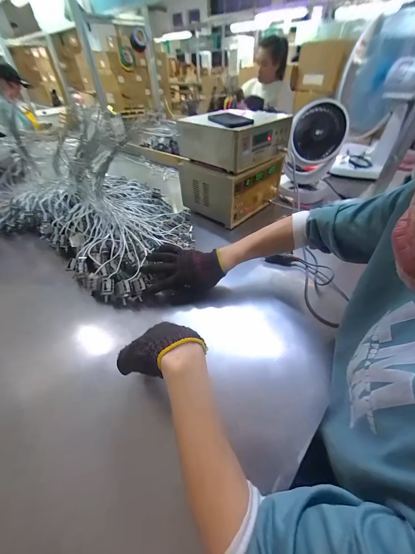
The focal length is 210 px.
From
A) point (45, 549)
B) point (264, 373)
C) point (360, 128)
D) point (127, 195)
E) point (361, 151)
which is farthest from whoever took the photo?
point (361, 151)

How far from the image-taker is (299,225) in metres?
0.458

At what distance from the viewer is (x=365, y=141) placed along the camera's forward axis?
4.116 ft

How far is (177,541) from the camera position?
30.7 centimetres

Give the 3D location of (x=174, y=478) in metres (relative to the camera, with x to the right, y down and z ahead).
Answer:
(-0.059, 0.355, 0.374)

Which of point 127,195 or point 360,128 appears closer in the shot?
point 127,195

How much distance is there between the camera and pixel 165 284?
521 millimetres

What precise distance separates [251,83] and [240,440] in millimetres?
2294

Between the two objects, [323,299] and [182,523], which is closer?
[182,523]

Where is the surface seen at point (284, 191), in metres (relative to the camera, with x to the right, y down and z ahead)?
(0.313, -0.348, 0.865)

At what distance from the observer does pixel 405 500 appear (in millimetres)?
161

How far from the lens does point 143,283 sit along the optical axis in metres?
0.511

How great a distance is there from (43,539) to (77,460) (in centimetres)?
12.6

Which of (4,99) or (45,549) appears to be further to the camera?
(4,99)

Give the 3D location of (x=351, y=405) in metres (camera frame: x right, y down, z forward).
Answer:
(0.200, 0.178, 0.296)

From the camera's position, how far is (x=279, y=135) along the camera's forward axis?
0.698m

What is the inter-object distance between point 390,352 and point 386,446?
0.304 feet

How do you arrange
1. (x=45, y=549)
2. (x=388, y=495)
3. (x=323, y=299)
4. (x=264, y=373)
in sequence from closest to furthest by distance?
(x=388, y=495)
(x=45, y=549)
(x=323, y=299)
(x=264, y=373)

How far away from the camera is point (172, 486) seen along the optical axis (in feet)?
1.198

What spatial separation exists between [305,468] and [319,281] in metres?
0.414

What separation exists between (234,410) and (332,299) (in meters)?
0.437

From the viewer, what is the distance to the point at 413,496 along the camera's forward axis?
0.157 metres

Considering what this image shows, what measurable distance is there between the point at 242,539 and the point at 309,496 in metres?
0.074
